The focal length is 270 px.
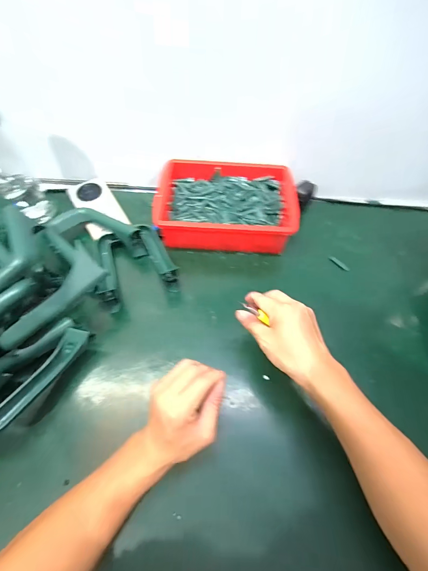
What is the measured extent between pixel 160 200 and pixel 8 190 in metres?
0.28

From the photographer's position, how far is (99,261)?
0.48 metres

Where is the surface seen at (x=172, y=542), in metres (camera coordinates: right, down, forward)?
(-0.045, 0.278, 0.297)

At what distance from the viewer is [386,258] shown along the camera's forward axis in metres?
0.52

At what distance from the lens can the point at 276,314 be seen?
318mm

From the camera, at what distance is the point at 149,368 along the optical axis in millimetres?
406

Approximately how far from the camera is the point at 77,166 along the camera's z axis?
59.6 centimetres

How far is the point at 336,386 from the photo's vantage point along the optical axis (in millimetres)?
289

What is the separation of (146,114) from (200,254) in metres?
0.40

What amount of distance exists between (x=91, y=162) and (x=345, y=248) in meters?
0.57

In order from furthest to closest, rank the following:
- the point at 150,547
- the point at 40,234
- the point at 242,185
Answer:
the point at 242,185 > the point at 40,234 > the point at 150,547

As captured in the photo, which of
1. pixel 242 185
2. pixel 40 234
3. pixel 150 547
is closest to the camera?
pixel 150 547

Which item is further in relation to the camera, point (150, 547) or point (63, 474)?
point (63, 474)

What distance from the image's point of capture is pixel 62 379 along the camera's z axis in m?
0.38

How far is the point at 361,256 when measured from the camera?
516 mm

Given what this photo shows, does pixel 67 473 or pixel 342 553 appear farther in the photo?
pixel 67 473

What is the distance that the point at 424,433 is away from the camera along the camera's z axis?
1.218 feet

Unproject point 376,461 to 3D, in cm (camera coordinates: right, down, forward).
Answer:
(15.4, 16.8, 26.0)

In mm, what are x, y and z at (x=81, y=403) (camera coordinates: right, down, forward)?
(-178, 160, 369)

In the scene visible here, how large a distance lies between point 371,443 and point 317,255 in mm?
344

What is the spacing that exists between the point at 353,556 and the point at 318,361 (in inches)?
8.45

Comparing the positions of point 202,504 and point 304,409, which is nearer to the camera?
point 202,504

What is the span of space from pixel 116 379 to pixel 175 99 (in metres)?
0.65
